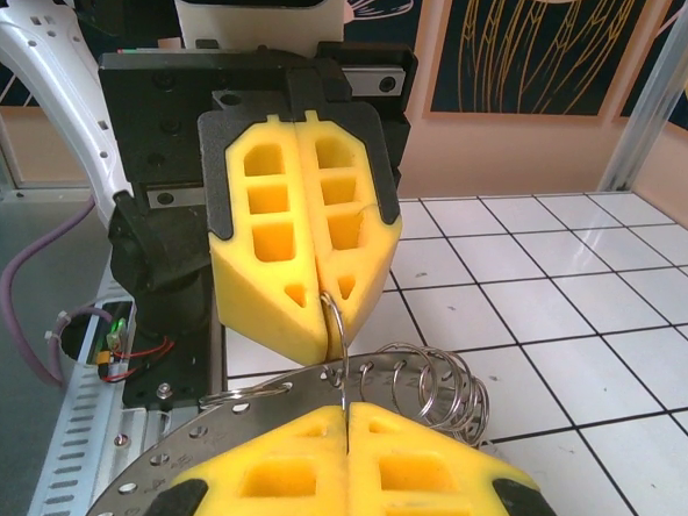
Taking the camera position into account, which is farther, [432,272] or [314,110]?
[432,272]

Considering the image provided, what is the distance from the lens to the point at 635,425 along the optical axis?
41.2cm

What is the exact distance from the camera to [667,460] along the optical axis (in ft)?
1.271

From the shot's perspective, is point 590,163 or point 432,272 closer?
point 432,272

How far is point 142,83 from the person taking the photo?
129mm

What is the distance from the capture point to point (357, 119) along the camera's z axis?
0.441ft

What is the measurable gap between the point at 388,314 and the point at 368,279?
1.285 feet

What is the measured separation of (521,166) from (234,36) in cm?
75.2

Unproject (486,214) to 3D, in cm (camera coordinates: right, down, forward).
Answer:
(21.5, -6.6, 69.9)

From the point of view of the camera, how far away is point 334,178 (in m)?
0.124

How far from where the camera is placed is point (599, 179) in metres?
0.872

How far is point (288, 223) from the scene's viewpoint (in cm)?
11.6

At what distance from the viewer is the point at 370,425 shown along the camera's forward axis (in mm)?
81

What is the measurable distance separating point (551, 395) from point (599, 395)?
1.89 inches

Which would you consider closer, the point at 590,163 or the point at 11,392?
the point at 11,392

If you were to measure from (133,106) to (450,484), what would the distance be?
12.9cm

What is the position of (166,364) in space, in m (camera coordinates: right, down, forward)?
(-0.160, 0.096, 0.409)
